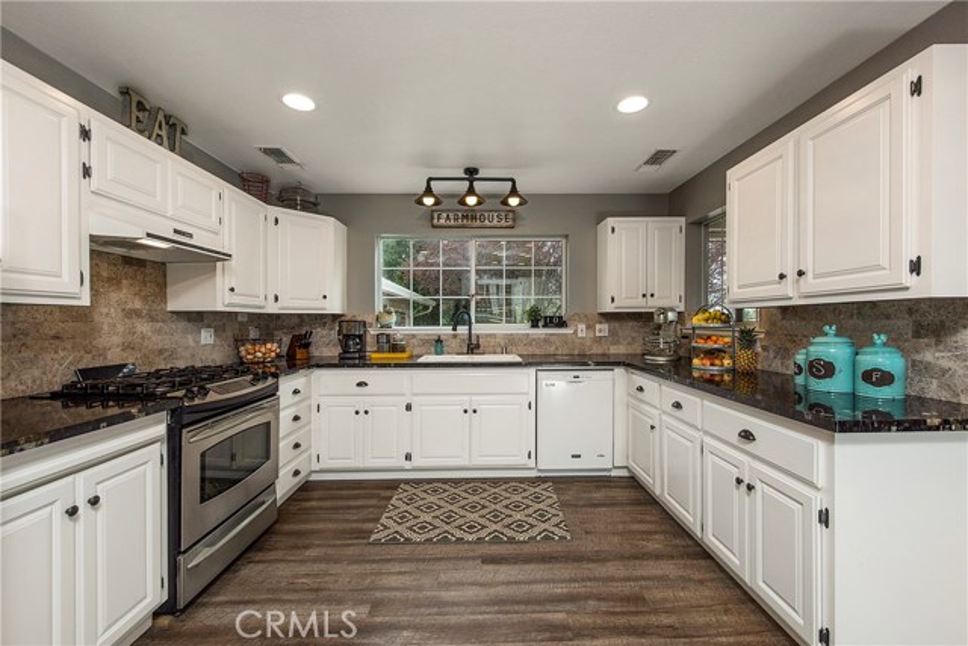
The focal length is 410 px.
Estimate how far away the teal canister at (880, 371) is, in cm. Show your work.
Opposite edges: (880, 333), (880, 399)
Physical size ≈ 25.8 cm
Size in the image = 399 - 333 = 66 px
Distance from the camera = focal length × physical size / size in the image = 410 × 25.8 / 66 = 160.3 cm
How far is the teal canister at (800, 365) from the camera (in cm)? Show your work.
Opposite edges: (799, 348), (799, 386)
Physical size ≈ 18.1 cm
Size in the image = 386 - 348 = 38 px
Distance from the camera = focal length × physical size / size in the image = 410 × 18.1 / 38 = 195.3 cm
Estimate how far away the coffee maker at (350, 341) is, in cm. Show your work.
Opposite edges: (352, 318), (352, 362)
Physical size ≈ 38.2 cm
Size in the image = 362 - 318 = 44 px
Distance from the camera = focal length × physical size / size in the image = 410 × 38.2 / 44 = 356.0 cm
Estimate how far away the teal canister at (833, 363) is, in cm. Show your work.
Opposite edges: (830, 324), (830, 393)
Physical size ≈ 29.4 cm
Size in the image = 393 - 324 = 69 px
Distance from the camera = focal length × physical size / size in the image = 410 × 29.4 / 69 = 174.7 cm
